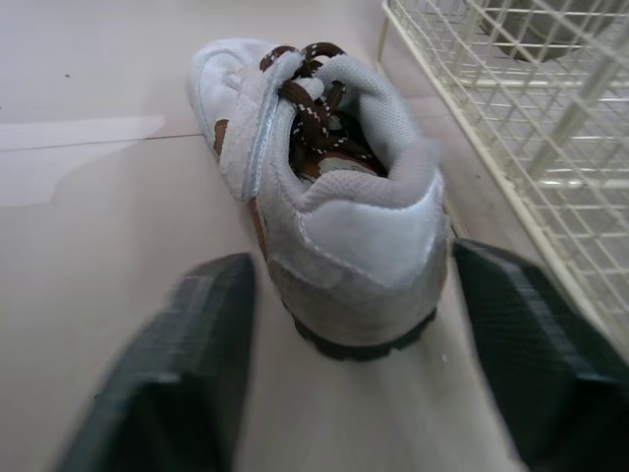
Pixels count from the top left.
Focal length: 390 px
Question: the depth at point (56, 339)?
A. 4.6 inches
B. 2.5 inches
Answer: A

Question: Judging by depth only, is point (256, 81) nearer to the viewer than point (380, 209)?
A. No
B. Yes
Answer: A

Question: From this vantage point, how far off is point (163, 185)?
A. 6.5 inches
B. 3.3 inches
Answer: A

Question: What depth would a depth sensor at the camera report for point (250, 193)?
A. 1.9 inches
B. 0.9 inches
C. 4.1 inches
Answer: C

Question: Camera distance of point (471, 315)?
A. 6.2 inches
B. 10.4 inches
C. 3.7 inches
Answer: C

